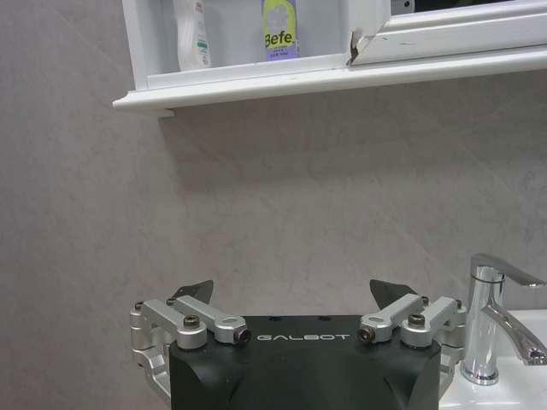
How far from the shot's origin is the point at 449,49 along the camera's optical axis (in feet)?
1.238

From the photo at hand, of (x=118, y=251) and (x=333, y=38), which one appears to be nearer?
(x=333, y=38)

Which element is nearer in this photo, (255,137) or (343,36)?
(343,36)

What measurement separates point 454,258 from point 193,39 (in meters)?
0.505

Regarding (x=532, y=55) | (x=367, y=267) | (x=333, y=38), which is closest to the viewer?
(x=532, y=55)

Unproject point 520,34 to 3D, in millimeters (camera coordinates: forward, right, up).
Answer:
(369, 273, 193)

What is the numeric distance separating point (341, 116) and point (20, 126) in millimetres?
517

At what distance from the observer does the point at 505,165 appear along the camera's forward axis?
1.644 ft

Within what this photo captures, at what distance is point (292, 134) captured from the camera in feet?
1.689

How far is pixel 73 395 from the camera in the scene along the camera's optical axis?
0.639 metres

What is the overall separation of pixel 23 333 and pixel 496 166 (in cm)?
86.5

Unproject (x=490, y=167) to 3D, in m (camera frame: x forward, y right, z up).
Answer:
(0.503, 0.326, 0.061)

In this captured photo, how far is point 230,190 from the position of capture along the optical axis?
539 mm

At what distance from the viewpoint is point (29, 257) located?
58.8cm

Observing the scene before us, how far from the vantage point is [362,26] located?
379 mm

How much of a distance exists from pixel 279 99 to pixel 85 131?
12.50 inches

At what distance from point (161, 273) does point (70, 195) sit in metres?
0.201

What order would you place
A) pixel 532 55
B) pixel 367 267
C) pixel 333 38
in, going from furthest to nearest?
pixel 367 267 → pixel 333 38 → pixel 532 55

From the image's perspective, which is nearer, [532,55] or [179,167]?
[532,55]

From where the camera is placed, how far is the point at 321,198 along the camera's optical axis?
0.531 m

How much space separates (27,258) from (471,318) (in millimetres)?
728

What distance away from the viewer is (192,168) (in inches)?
21.10

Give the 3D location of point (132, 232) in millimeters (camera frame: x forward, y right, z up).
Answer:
(565, -240, -41)
